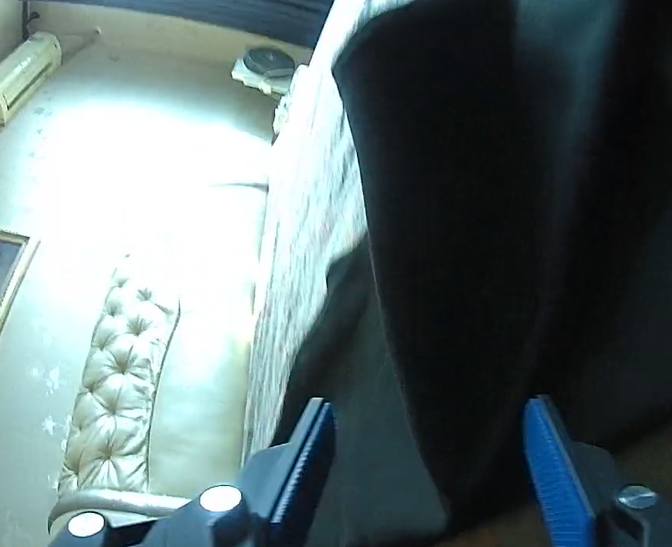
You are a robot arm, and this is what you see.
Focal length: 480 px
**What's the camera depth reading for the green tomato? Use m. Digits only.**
not in the image

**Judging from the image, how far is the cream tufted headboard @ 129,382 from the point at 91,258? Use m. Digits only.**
0.77

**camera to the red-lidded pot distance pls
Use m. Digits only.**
no red-lidded pot visible

